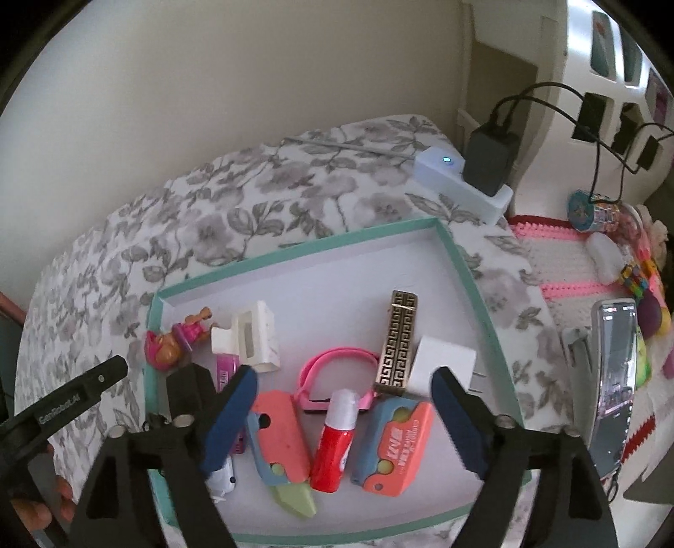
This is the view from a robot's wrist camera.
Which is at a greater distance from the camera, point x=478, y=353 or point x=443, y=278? Point x=443, y=278
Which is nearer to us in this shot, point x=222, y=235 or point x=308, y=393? Point x=308, y=393
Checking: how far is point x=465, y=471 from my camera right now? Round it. About 14 cm
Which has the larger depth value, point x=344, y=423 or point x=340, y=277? Point x=340, y=277
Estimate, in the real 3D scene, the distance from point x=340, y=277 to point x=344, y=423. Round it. About 12 cm
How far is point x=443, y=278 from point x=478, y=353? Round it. About 7 cm
